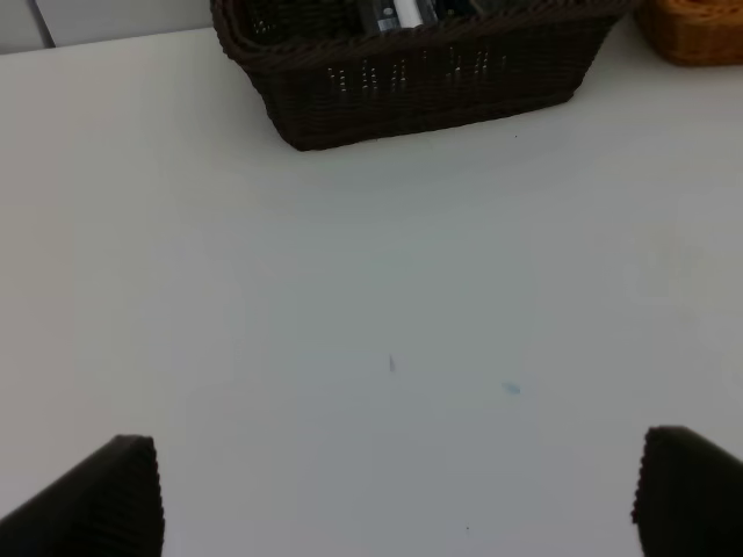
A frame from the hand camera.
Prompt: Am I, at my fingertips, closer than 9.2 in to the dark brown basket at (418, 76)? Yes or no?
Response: No

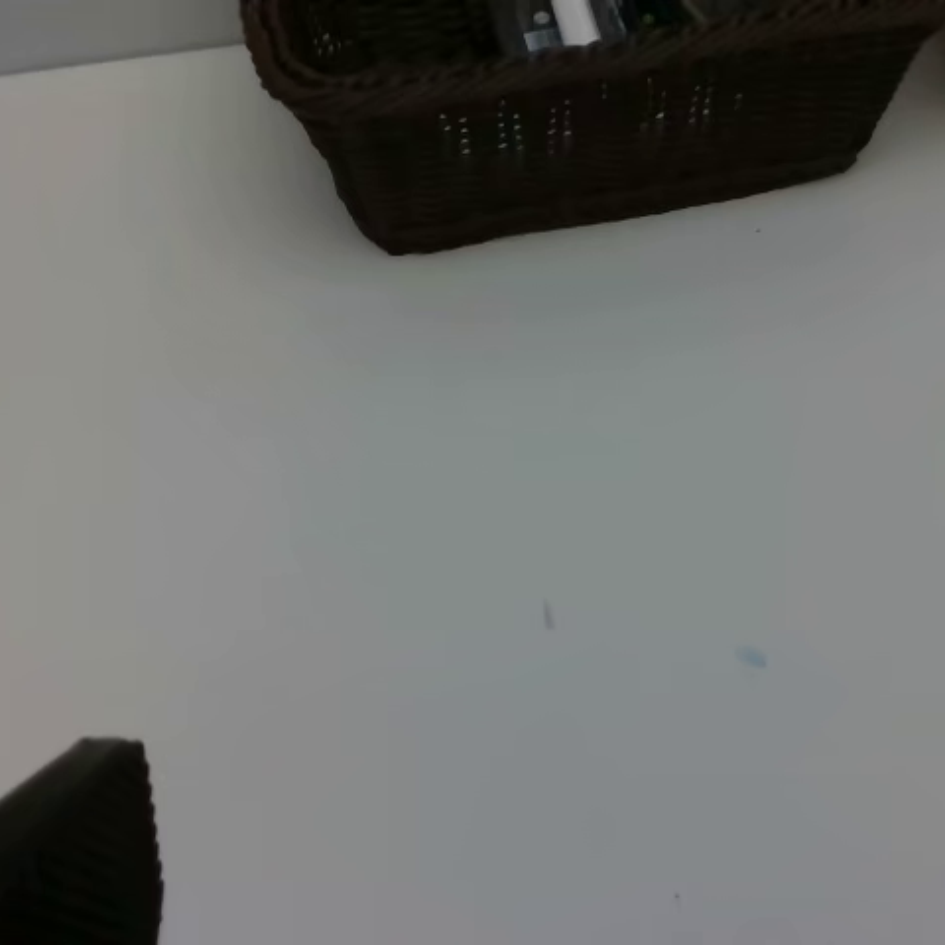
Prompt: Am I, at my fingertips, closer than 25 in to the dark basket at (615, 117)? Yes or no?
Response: Yes

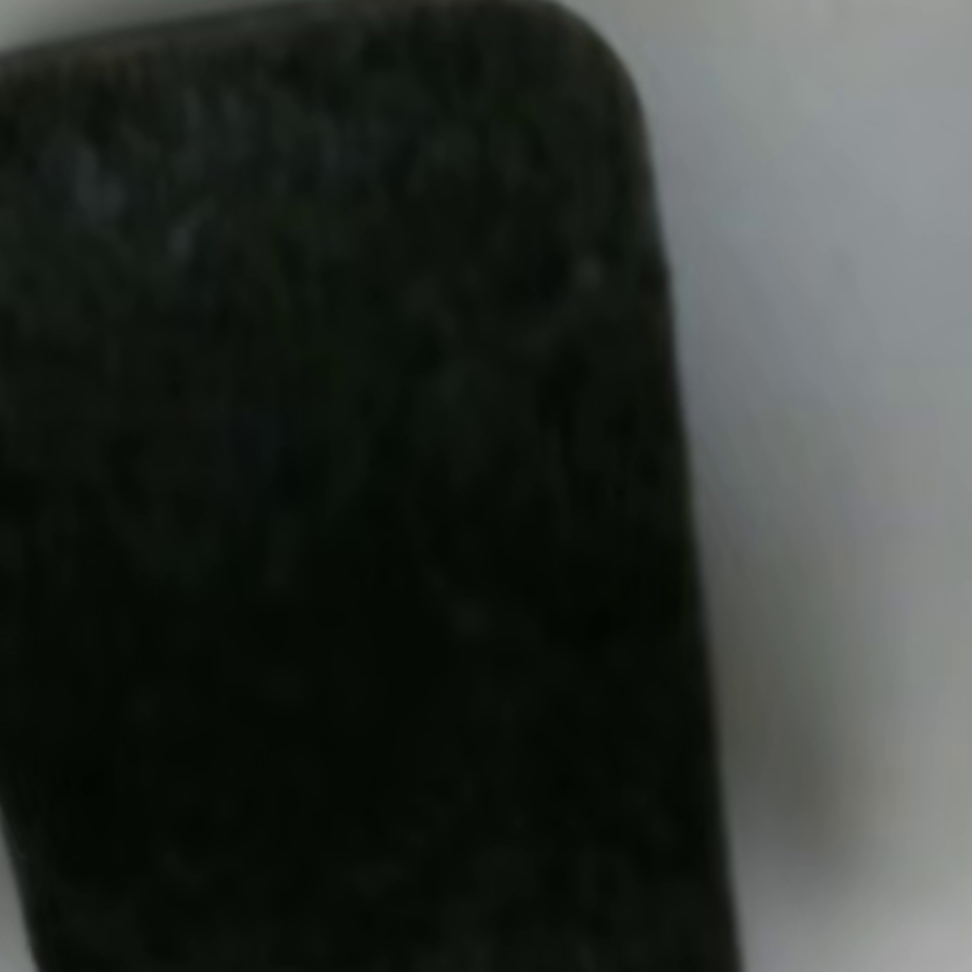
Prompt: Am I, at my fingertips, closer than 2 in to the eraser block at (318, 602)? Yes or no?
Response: Yes

